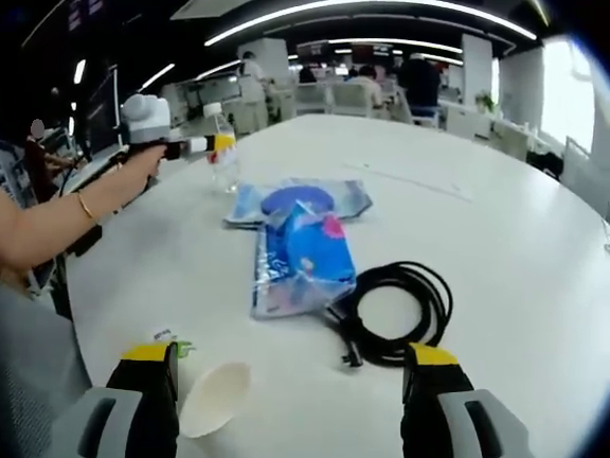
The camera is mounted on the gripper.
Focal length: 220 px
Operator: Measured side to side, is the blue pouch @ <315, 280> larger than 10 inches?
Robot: no
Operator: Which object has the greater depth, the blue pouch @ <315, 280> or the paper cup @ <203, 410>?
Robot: the blue pouch
